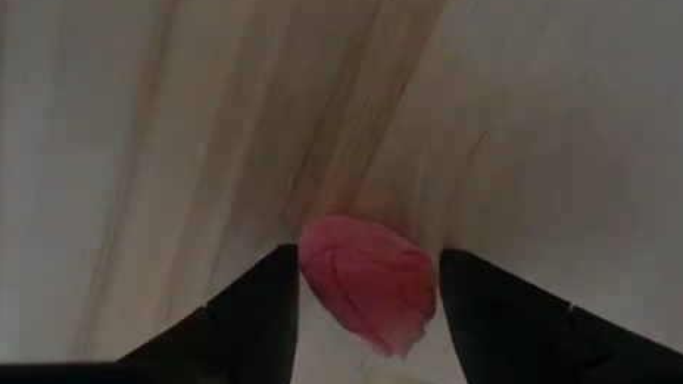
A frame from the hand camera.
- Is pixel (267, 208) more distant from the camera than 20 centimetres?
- No
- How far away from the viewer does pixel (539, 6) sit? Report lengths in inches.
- About 3 inches from the camera.
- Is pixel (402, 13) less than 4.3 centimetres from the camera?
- No
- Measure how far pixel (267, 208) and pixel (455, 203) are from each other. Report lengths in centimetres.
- Close to 4 centimetres.
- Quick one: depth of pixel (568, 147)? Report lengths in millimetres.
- Looks like 97 millimetres.
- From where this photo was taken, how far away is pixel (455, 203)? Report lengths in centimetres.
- Looks like 10 centimetres.
